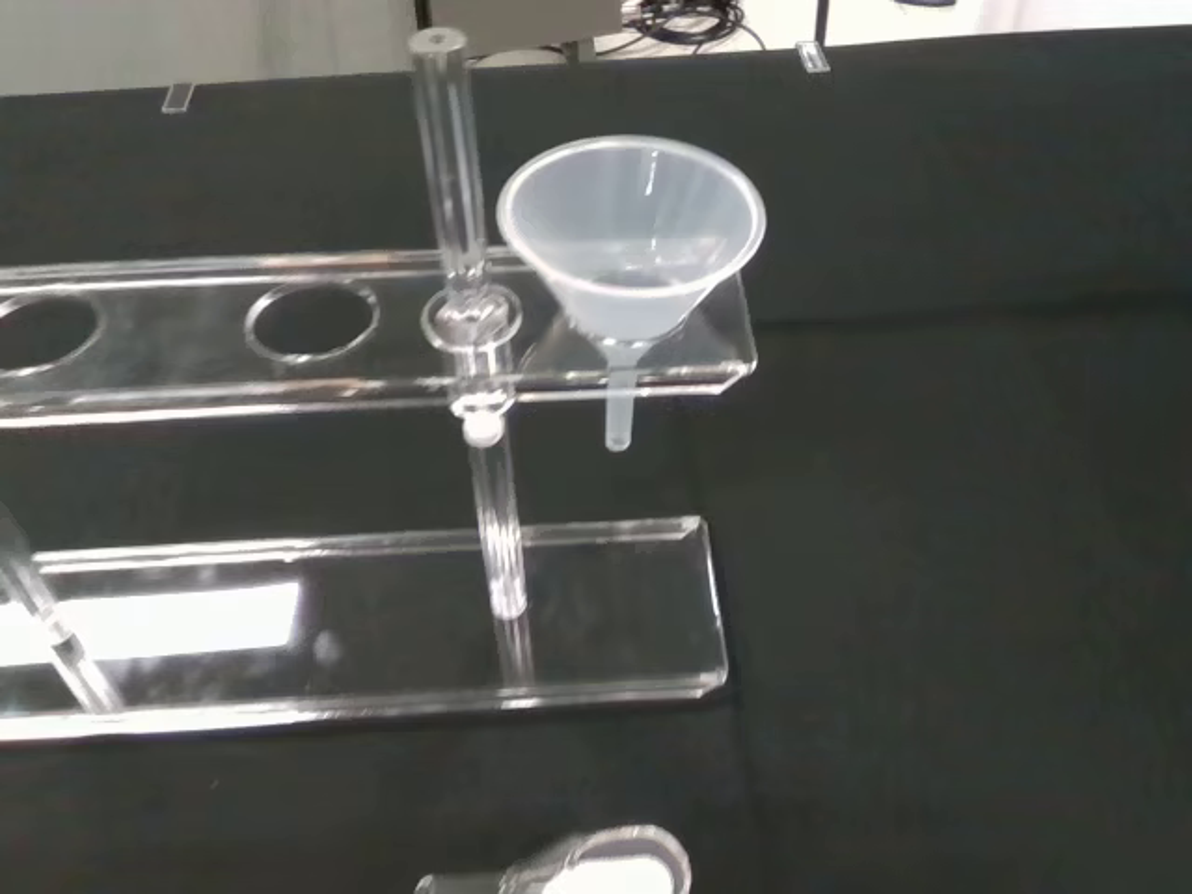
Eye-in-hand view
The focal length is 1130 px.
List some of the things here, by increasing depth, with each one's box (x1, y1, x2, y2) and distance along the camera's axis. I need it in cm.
- clear glass tube: [410, 28, 527, 620]; 40.3 cm
- clear plastic funnel: [497, 136, 765, 449]; 42.0 cm
- clear glass tube: [0, 507, 123, 713]; 49.8 cm
- clear acrylic rack: [0, 30, 756, 739]; 52.9 cm

